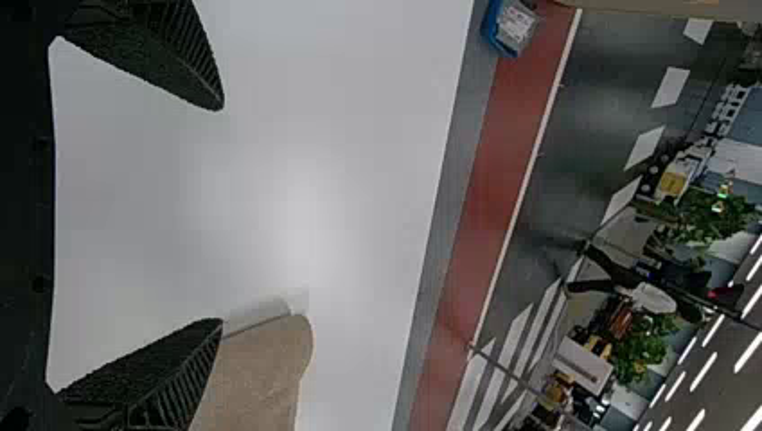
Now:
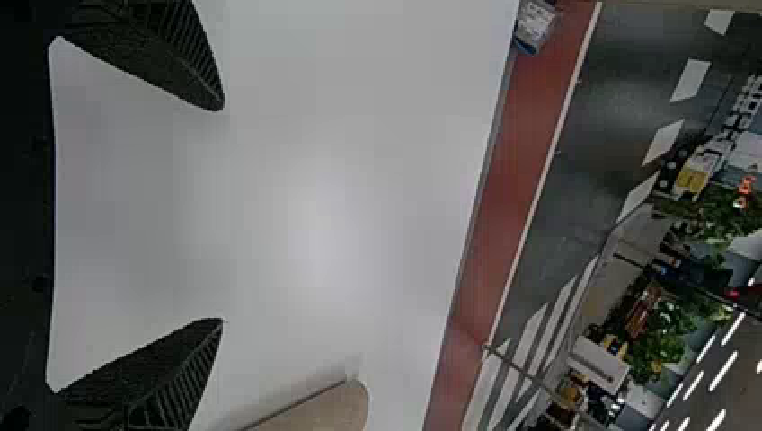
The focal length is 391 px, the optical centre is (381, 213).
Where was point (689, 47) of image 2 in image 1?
[668, 55]
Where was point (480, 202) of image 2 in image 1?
[464, 201]
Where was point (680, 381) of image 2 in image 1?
[662, 382]
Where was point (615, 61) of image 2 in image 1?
[596, 67]
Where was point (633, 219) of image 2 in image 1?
[617, 222]
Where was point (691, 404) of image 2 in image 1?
[672, 405]
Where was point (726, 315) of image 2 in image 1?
[707, 316]
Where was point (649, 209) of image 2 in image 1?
[632, 212]
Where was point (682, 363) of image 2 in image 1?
[664, 364]
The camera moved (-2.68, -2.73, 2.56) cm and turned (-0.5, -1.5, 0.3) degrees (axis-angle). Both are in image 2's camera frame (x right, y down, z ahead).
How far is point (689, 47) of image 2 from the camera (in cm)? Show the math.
In image 1: (668, 55)
Lens distortion: small
With the camera's turn undone = (668, 55) rotated by (0.5, 1.5, -0.3) degrees = (684, 46)
Parallax in x = 684 - 689 = -5 px, too small to triangulate
Estimated depth: about 481.8 cm
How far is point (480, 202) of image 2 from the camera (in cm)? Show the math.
In image 1: (464, 201)
Lens distortion: small
With the camera's turn undone = (464, 201) rotated by (0.5, 1.5, -0.3) degrees = (475, 197)
Parallax in x = 475 - 480 = -5 px, too small to triangulate
Estimated depth: about 236.1 cm
